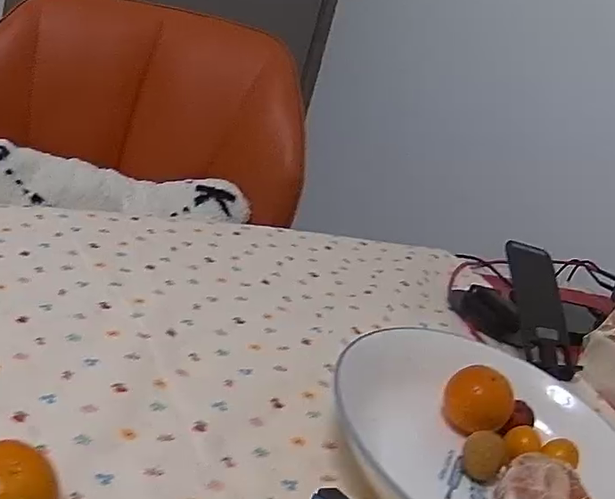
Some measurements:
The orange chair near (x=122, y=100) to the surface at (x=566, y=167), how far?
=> Roughly 79.4 cm.
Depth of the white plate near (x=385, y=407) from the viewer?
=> Around 36.4 cm.
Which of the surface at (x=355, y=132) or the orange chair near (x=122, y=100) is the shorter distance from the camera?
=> That's the orange chair near (x=122, y=100).
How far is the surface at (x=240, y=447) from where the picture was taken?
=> Maybe 31.1 cm.
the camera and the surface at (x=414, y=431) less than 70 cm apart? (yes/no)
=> Yes
